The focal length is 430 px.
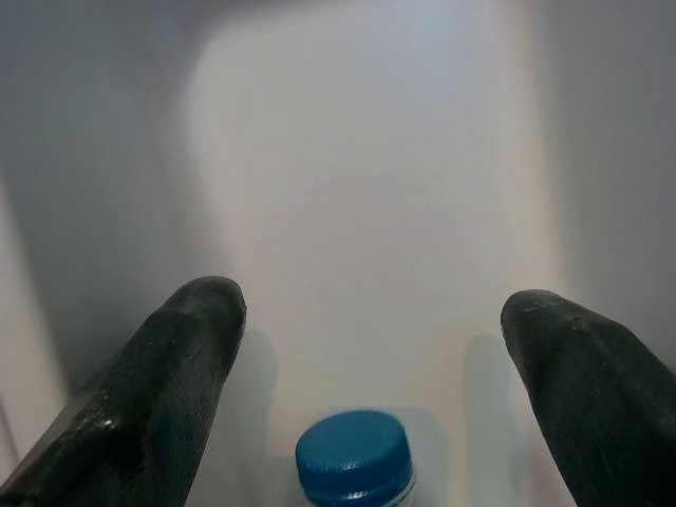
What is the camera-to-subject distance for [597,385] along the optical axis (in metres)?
0.067

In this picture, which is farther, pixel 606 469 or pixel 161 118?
pixel 161 118

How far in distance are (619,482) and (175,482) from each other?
6.7 centimetres

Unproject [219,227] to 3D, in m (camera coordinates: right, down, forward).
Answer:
(-0.039, -0.008, 0.138)

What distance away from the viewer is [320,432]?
0.118 meters

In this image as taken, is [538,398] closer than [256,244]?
Yes

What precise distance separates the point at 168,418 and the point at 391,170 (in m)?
0.100

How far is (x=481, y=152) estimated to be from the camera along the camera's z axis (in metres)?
0.140

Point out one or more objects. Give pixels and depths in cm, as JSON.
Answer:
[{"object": "blue cap", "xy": [354, 455], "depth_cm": 10.3}]

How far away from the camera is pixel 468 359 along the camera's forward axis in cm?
14.3

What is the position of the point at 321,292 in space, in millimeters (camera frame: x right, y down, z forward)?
(-7, 13, 142)

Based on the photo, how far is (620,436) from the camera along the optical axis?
0.062m

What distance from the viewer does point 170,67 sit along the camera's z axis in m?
0.128

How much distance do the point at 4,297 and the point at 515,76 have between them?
0.471 ft

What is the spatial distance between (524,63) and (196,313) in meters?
0.122

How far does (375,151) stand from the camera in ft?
0.453

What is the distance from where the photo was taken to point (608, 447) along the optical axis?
64 millimetres
